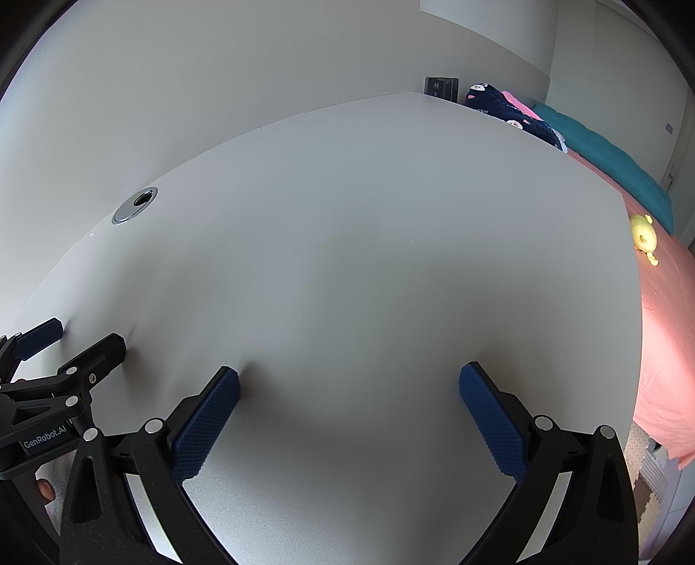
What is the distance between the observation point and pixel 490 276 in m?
0.154

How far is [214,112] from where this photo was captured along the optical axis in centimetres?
24.7

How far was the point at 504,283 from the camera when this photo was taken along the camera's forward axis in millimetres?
151

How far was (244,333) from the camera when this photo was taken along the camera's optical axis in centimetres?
13.1

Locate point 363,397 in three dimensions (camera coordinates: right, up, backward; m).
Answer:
(0.007, -0.046, -0.113)

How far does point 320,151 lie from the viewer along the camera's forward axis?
250mm

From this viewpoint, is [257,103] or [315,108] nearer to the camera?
[257,103]

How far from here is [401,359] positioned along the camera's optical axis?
0.124m

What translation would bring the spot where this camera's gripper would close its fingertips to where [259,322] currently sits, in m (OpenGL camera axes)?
(-0.049, 0.022, -0.006)

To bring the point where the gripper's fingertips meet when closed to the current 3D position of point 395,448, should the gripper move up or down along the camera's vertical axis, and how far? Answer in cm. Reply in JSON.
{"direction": "down", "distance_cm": 3.0}

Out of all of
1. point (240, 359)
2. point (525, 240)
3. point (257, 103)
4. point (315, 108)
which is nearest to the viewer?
point (240, 359)

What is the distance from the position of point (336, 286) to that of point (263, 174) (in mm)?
151

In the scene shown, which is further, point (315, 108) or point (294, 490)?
point (315, 108)

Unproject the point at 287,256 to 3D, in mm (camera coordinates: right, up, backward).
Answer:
(-39, 24, -162)

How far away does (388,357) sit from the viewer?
0.409 feet

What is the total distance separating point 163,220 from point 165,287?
0.086m

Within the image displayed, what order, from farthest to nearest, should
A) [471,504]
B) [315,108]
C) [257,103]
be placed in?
[315,108] > [257,103] > [471,504]

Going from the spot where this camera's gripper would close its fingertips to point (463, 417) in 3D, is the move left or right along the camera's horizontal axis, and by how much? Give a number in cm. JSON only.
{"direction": "right", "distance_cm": 5.2}

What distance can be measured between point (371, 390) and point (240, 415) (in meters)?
0.062

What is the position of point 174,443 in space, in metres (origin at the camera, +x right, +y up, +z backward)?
(-0.053, -0.045, -0.058)

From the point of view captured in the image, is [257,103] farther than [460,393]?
Yes

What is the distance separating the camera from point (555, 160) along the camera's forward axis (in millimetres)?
289

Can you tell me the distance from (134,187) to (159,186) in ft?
0.135

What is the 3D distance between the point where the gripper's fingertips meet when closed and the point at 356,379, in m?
0.011

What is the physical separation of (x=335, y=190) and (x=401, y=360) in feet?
0.476

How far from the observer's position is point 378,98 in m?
0.403

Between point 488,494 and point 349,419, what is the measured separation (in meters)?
0.077
